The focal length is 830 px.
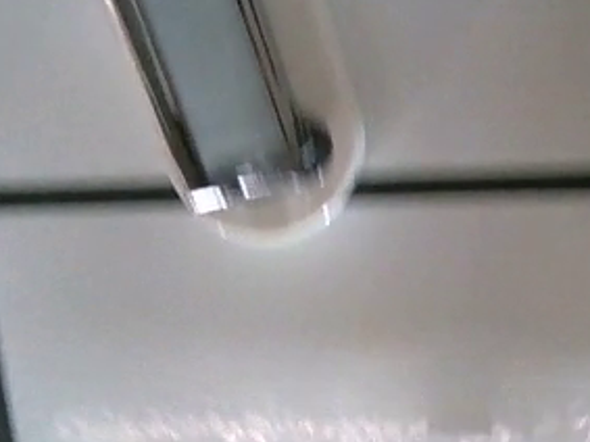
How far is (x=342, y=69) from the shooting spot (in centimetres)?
11.4

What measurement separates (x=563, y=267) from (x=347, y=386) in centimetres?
3.8

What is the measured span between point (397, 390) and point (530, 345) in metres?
0.022

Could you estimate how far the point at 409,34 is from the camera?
113 mm

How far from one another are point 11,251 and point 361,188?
5.6cm

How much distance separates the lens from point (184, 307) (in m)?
0.131

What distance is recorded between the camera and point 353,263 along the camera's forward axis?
0.123m

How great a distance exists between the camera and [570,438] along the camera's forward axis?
0.401 feet

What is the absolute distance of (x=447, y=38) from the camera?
0.112 m

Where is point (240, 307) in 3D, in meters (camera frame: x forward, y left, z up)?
(0.129, 0.008, -0.013)

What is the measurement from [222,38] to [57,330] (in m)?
0.061

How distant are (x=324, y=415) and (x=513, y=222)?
0.142 ft

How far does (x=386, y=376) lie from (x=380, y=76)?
0.150 ft

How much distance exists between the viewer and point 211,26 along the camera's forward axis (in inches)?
3.91

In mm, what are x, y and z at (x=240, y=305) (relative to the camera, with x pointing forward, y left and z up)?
(129, 8, -13)

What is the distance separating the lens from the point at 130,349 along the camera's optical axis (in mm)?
135

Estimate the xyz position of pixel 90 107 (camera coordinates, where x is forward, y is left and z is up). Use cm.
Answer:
(12.6, 2.9, 1.7)

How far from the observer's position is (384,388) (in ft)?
0.416
